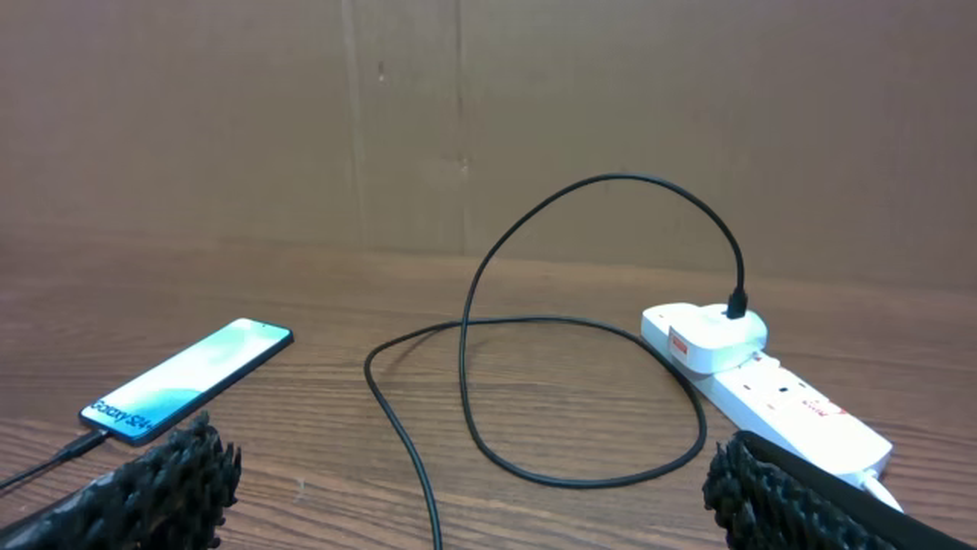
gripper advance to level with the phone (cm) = 23
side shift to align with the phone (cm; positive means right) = -26
